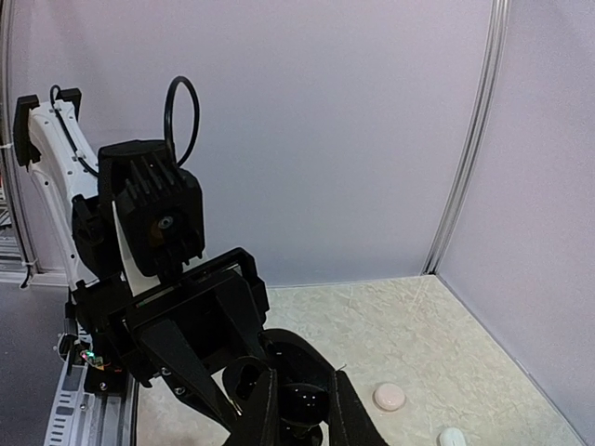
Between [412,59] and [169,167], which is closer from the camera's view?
[169,167]

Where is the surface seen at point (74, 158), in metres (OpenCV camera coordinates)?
(-0.244, -0.069, 0.281)

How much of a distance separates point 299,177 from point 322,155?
6.3cm

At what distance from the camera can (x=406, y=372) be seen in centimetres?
49.6

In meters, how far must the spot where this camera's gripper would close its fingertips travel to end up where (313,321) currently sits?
0.521

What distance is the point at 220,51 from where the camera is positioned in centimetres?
47.7

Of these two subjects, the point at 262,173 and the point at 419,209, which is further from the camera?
the point at 419,209

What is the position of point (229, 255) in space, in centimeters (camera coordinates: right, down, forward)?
(-4.3, 2.1, 19.2)

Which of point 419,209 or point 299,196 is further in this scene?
point 419,209

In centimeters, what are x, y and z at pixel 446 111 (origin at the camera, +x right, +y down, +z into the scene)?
(33.9, -25.4, 64.4)

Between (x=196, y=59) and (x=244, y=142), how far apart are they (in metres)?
0.176

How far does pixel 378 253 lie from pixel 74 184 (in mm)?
680

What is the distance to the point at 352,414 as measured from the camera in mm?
66

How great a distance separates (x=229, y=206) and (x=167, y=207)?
0.507 meters

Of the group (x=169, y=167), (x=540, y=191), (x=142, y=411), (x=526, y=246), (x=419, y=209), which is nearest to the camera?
(x=169, y=167)

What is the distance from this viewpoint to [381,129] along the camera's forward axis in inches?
24.62

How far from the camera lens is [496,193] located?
2.073 feet

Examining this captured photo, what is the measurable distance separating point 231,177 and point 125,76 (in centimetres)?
27.6

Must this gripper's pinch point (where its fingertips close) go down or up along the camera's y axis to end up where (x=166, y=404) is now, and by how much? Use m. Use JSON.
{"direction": "down", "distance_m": 0.211}

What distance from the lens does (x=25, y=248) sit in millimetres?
509

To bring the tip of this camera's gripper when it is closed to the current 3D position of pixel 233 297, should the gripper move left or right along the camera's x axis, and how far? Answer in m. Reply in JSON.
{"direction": "left", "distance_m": 0.035}

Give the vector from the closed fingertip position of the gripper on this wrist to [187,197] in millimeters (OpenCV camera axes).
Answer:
(-45, -62, 27)

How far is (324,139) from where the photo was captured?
604 mm

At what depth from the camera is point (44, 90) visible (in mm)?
411

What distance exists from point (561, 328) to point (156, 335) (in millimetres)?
672

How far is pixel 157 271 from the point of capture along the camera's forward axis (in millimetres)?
137

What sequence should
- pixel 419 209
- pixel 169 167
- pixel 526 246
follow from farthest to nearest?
1. pixel 419 209
2. pixel 526 246
3. pixel 169 167
